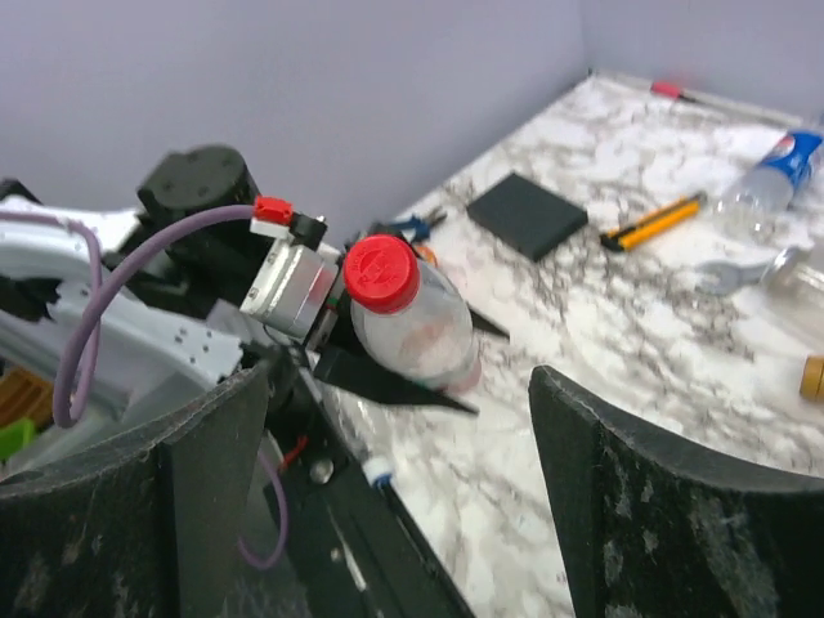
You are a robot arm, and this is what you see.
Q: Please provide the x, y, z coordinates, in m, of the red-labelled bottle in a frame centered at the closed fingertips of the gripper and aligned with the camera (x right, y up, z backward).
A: 0.006, 0.014, -0.114
